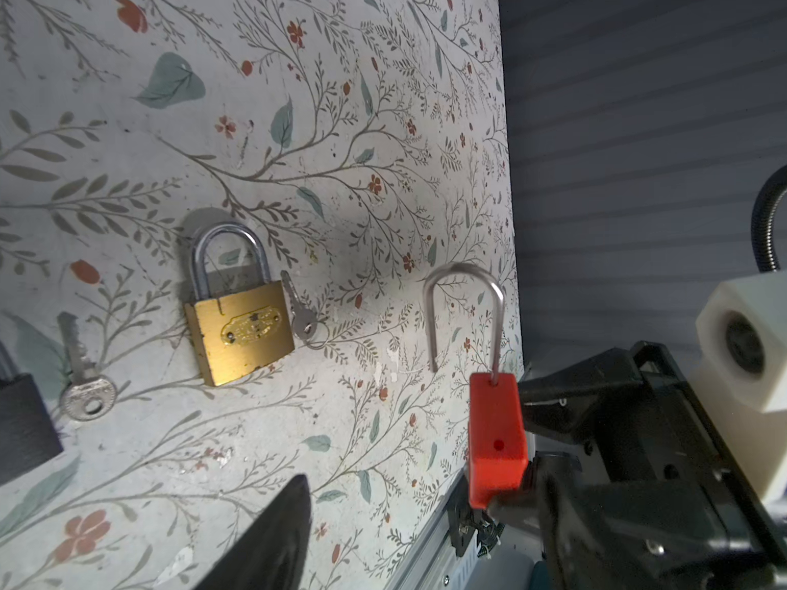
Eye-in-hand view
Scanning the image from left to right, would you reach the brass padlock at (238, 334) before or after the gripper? before
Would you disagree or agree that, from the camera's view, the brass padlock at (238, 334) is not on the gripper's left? disagree
